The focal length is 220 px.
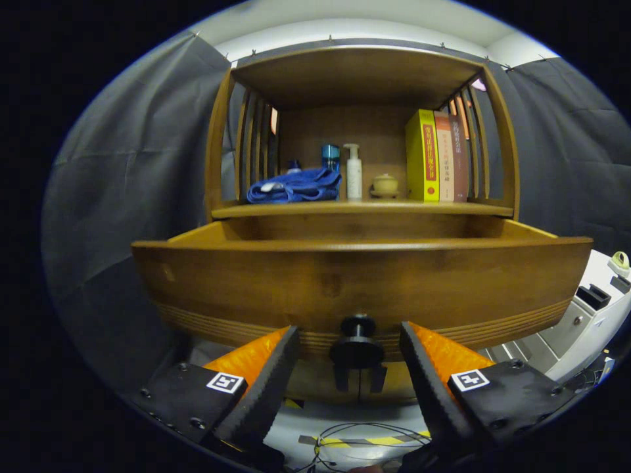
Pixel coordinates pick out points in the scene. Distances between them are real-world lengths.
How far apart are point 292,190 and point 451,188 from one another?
1.233ft

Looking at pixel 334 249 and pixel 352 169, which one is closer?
pixel 334 249

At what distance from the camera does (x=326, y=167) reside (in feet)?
1.998

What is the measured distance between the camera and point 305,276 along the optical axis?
0.481 ft

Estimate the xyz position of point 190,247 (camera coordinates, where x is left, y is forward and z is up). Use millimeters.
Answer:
(107, 162, -9)

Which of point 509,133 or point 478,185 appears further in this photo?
point 478,185

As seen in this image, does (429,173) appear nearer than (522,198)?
Yes

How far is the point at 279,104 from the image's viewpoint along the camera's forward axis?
575mm

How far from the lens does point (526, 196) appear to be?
749 mm

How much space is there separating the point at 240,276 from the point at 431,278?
141mm

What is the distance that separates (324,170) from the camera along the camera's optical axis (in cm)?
49.5

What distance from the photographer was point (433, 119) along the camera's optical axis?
0.406 meters

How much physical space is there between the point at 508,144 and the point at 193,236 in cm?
54.9

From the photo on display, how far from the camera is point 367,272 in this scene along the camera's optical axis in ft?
0.450

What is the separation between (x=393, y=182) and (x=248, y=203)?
1.283 feet

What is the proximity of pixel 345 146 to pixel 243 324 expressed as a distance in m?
0.601

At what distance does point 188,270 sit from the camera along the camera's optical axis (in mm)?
170

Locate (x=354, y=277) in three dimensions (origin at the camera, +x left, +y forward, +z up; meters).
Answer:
(-0.026, 0.140, -0.031)

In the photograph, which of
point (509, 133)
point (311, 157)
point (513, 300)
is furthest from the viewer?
point (311, 157)

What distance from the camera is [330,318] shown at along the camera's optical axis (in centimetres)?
15.3

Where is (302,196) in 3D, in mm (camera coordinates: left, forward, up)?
(28, 435, 93)

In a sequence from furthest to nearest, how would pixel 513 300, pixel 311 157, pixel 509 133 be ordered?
pixel 311 157 → pixel 509 133 → pixel 513 300

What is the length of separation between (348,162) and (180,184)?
74.2cm
